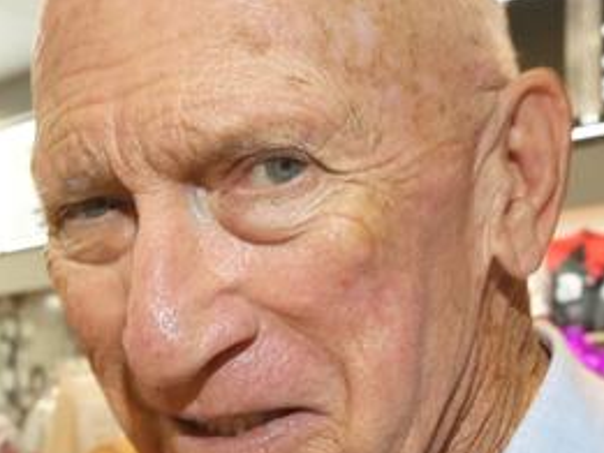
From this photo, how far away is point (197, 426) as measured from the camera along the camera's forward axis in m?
0.94

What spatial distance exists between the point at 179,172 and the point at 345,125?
5.1 inches

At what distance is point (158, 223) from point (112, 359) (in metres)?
0.16

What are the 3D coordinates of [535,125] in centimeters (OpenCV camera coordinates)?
(19, -8, 103)

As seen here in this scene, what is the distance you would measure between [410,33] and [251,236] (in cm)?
20

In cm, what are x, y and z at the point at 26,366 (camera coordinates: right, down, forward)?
(-162, 82, 694)

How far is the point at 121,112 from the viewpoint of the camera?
3.01ft

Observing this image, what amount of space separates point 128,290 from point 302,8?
0.85ft

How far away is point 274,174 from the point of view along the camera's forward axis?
3.03 feet

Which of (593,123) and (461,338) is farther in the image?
(593,123)

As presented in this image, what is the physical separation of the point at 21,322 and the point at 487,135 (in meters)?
6.26

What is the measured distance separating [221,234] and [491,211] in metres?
0.24

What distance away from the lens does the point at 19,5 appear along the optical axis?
5453 millimetres

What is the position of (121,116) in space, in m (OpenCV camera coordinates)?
(-0.14, -0.08, 0.92)

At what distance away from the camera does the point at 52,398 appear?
237 centimetres

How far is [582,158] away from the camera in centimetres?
428

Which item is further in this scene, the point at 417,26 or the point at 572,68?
the point at 572,68

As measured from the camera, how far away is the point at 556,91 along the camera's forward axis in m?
1.03

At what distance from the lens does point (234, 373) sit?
885 mm

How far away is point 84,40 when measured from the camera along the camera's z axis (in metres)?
0.96

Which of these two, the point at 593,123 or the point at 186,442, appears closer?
the point at 186,442
